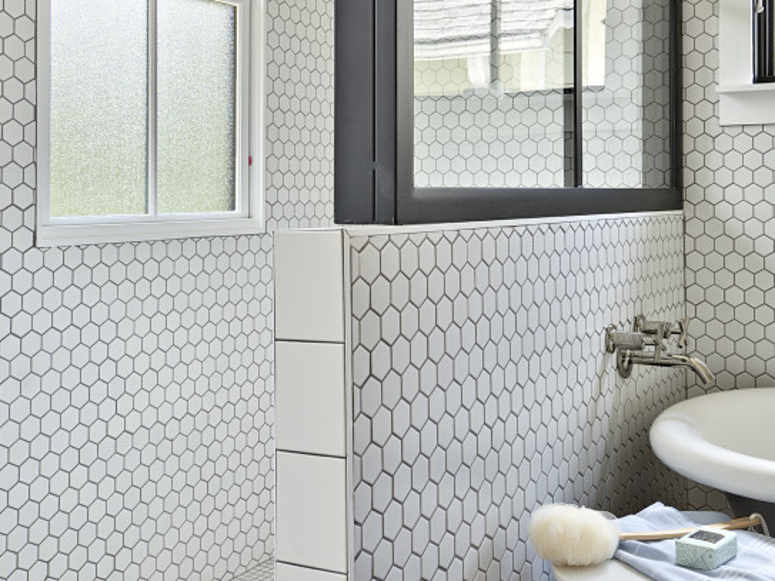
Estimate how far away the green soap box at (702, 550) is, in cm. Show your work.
Endpoints: (675, 550), (737, 550)
True span ~ 10.5 cm
Apparent span = 737 - 675 = 62 px
Focal length ~ 980 px
Depth = focal length * true span / apparent span = 980 * 10.5 / 62 = 166.0 cm
